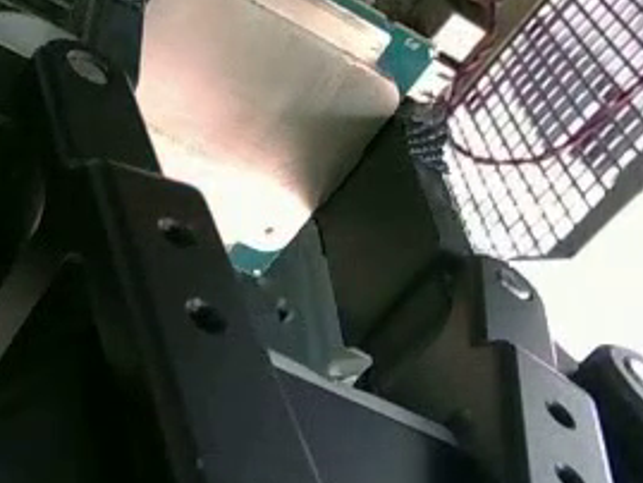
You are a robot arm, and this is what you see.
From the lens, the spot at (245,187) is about 15.4 centimetres away.
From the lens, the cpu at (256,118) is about 14.7 centimetres away.
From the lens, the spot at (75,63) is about 10.5 centimetres away.
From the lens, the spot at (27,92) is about 10.1 centimetres away.
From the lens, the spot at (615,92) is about 26.5 centimetres away.
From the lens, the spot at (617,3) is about 28.4 centimetres away.
